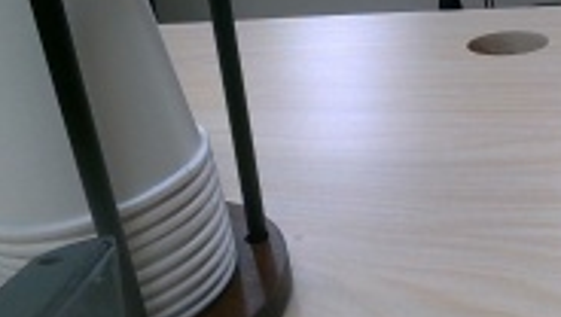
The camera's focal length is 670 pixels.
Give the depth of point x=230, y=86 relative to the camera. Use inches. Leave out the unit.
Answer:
8.4
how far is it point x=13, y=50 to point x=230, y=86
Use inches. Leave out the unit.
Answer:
2.8
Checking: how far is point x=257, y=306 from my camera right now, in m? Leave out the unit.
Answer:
0.199
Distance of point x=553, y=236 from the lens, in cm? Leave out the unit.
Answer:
22.4
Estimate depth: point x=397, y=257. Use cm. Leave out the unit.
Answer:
22.9
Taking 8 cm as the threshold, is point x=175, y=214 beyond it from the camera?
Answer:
Yes
